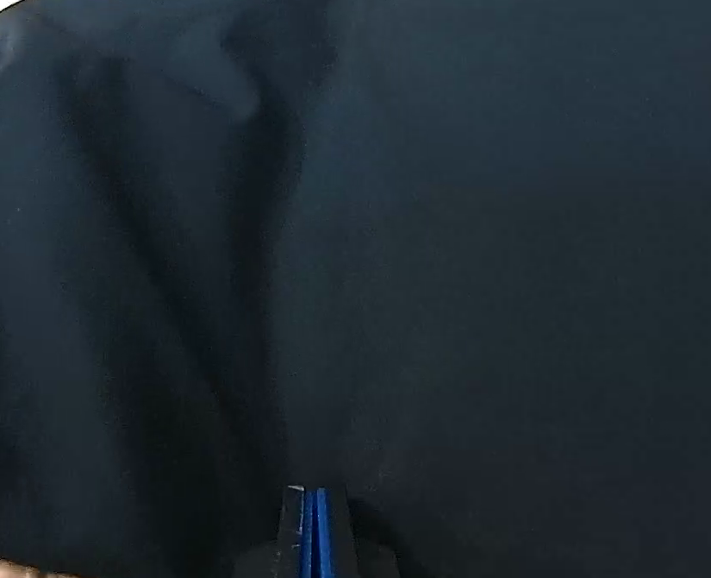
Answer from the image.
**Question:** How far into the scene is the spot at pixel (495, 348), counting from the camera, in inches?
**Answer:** approximately 4.7 in

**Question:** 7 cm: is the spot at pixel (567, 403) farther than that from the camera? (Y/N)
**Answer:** Y

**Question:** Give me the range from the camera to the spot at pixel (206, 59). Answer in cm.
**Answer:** approximately 16.5 cm

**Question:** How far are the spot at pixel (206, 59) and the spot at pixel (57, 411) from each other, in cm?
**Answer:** approximately 12.1 cm

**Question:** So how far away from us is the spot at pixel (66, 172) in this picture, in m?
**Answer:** approximately 0.128 m

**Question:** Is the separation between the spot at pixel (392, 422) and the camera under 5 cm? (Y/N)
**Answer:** N

